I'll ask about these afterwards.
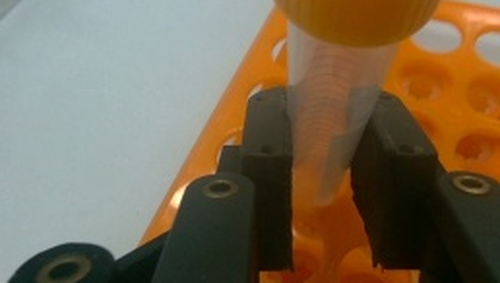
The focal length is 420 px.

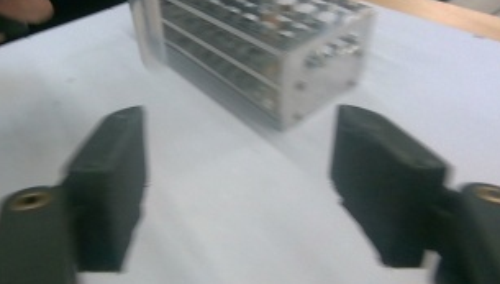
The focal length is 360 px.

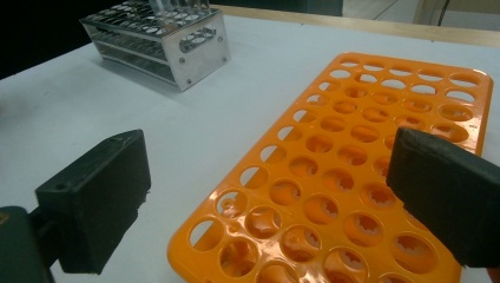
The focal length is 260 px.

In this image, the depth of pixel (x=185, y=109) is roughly 315 mm.
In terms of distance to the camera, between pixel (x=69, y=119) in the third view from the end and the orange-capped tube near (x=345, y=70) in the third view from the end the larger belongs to pixel (x=69, y=119) in the third view from the end.
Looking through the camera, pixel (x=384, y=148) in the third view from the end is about 75 mm away.
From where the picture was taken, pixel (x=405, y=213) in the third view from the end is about 75 mm away.
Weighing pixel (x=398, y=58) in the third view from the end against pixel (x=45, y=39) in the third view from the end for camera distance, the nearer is pixel (x=398, y=58) in the third view from the end.
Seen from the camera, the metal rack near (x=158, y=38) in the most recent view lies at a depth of 299 mm.
